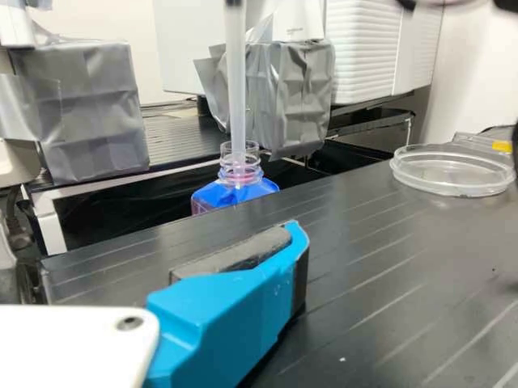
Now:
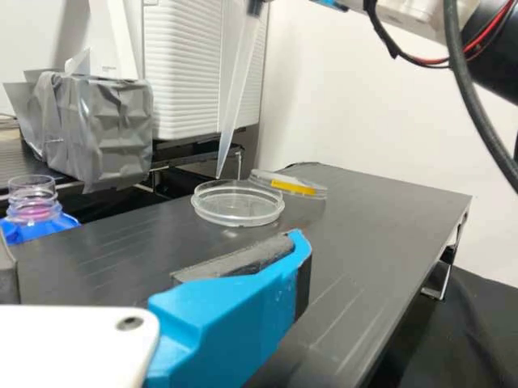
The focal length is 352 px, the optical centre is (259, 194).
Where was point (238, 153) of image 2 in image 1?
[408, 120]
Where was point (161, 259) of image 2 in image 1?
[386, 228]
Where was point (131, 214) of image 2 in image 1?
[328, 180]
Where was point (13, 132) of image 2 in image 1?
[190, 110]
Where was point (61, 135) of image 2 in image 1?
[248, 104]
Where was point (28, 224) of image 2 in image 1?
[236, 187]
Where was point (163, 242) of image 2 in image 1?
[378, 210]
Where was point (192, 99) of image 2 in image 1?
[372, 57]
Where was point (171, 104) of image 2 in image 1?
[352, 64]
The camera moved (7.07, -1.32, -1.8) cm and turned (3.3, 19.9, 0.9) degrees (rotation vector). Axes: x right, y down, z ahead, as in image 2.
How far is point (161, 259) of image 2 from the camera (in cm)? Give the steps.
In image 1: (386, 228)
Lens distortion: small
Corrected for the turn = (386, 228) rotated by (-3.3, -19.9, -0.9) degrees = (260, 245)
Disparity in x = 260 − 161 = 99 px
Pixels from centre = 260 − 259 = 1 px
Depth = (focal length × move right − pixels from centre × move ahead) ÷ disparity = (352 × 7.07 − 1 × (-1.8)) ÷ 99 = (2488.64 − (-1.8)) ÷ 99 = 2490.44 ÷ 99 = 25.2 cm
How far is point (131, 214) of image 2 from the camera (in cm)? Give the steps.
In image 1: (328, 180)
Lens distortion: small
Corrected for the turn = (328, 180) rotated by (-3.3, -19.9, -0.9) degrees = (204, 200)
Disparity in x = 204 − 131 = 73 px
Pixels from centre = 204 − 259 = -55 px
Depth = (focal length × move right − pixels from centre × move ahead) ÷ disparity = (352 × 7.07 − (-55) × (-1.8)) ÷ 73 = (2488.64 − 99) ÷ 73 = 2389.64 ÷ 73 = 32.7 cm
